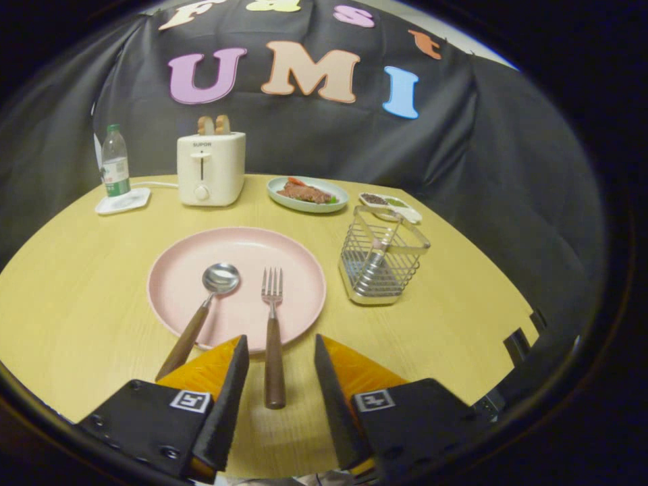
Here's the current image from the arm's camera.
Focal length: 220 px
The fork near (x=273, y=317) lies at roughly 19.3 centimetres from the camera.
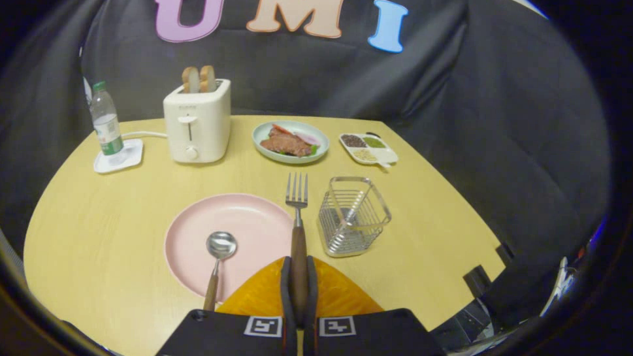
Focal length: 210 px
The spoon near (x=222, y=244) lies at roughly 26.9 centimetres from the camera.
